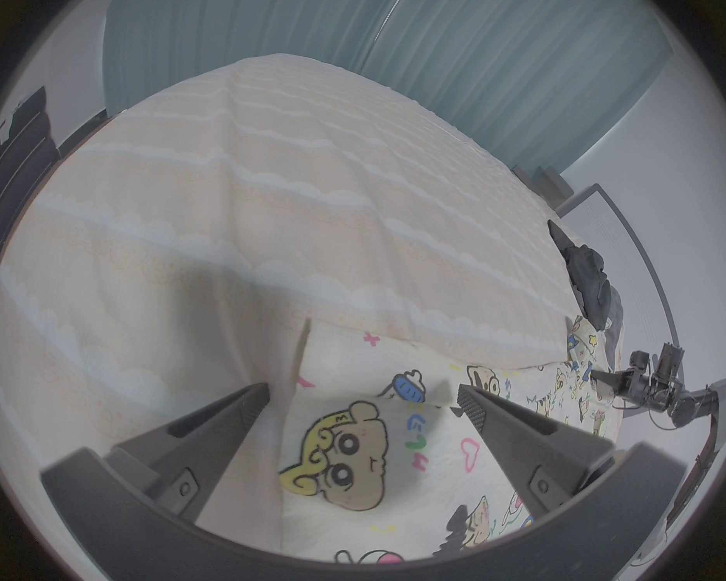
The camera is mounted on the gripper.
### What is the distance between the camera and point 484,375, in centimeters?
12.1 centimeters

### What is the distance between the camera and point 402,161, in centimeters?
23.7 centimeters

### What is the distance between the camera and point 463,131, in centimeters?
94.5 centimeters

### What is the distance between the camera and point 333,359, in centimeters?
9.5 centimeters

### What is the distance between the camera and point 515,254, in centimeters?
27.1 centimeters

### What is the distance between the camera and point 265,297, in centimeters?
9.5 centimeters

